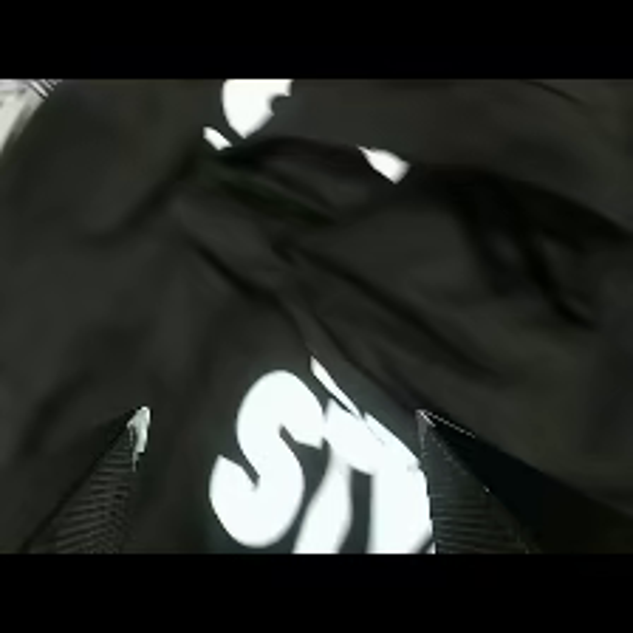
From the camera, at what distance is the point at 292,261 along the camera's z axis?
303 millimetres

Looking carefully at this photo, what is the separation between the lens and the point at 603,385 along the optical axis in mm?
262

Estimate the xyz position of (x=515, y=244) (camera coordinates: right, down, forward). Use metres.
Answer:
(0.103, -0.045, 0.276)

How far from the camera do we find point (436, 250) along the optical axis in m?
0.283

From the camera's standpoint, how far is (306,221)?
301mm

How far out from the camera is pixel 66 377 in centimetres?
31.2

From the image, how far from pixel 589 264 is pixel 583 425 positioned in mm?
66

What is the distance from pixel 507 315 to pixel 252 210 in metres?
0.125

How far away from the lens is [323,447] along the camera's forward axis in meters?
0.284

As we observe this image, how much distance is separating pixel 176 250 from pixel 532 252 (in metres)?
0.160

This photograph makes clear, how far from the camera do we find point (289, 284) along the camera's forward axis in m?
0.301

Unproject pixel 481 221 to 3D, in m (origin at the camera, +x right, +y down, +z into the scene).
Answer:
(0.089, -0.055, 0.279)

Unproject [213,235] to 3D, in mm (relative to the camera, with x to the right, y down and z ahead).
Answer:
(-29, -54, 305)

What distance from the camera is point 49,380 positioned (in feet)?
1.025

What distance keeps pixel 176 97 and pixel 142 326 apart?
0.364 feet

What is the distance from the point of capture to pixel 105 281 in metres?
0.313

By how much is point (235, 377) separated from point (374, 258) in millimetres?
83

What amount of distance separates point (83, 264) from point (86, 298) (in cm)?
1.7
